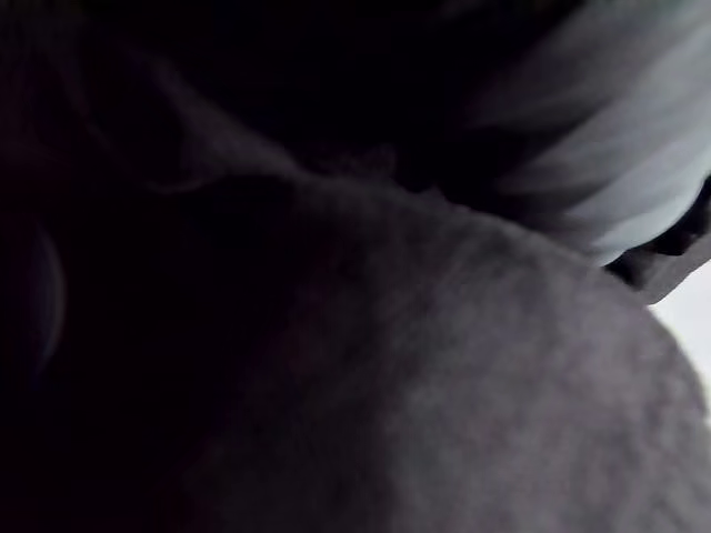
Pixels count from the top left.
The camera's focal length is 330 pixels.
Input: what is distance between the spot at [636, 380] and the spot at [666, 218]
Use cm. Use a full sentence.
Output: distance from the spot at [636, 380] to the spot at [666, 218] is roughly 3.5 cm
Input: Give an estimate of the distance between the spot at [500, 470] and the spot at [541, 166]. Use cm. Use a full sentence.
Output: The distance separating the spot at [500, 470] and the spot at [541, 166] is roughly 6.6 cm.
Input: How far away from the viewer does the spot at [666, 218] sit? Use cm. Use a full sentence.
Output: The spot at [666, 218] appears at a camera distance of 7.2 cm.
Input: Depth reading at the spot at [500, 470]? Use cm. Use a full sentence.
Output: The estimated depth of the spot at [500, 470] from the camera is 7.7 cm.
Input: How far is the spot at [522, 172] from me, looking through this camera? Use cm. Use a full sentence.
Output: The spot at [522, 172] appears at a camera distance of 6.3 cm.
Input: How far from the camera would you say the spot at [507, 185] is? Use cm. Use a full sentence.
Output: The distance from the camera to the spot at [507, 185] is 6.5 cm.
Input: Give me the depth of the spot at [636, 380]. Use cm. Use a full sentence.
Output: The picture puts the spot at [636, 380] at a depth of 7.0 cm.
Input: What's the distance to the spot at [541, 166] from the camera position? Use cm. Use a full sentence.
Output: The spot at [541, 166] lies at roughly 6.1 cm from the camera.
